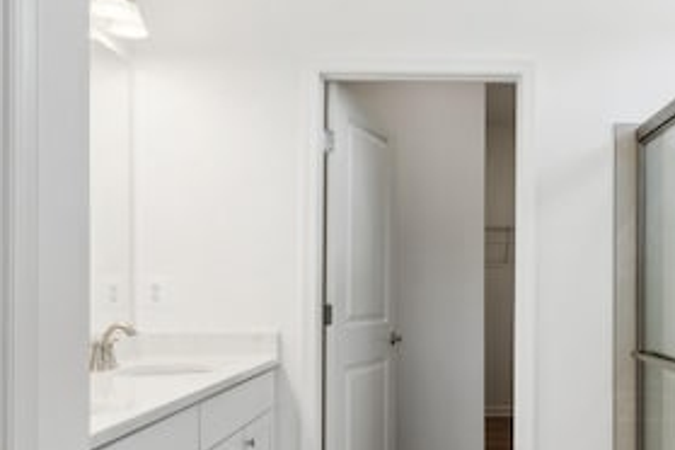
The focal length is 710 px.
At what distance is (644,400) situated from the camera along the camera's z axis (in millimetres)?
2473

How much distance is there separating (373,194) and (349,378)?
2.91 feet

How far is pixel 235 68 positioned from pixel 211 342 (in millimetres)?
1034

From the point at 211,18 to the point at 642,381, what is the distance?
2.12 metres

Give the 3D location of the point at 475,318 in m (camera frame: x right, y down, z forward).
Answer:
(0.82, 0.55, 4.09)

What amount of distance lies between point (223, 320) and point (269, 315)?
0.58ft

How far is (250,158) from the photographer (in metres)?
2.85

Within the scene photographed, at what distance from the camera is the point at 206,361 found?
2681 mm

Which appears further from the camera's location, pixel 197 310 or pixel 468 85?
pixel 468 85

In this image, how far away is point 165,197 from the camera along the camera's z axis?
2877 millimetres

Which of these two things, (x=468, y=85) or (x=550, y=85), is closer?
(x=550, y=85)

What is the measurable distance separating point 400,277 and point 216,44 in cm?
181

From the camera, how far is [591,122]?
2.69 metres

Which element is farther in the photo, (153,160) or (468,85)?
(468,85)

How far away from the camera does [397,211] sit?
4.23m

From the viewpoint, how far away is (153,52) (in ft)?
9.64

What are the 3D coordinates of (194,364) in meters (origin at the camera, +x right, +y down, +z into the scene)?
(-0.49, 0.50, 2.58)

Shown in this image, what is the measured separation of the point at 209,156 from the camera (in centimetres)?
287

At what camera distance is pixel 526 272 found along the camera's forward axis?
262 centimetres

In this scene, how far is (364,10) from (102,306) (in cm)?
144

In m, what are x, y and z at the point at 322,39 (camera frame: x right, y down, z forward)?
(-0.03, -0.68, 2.86)
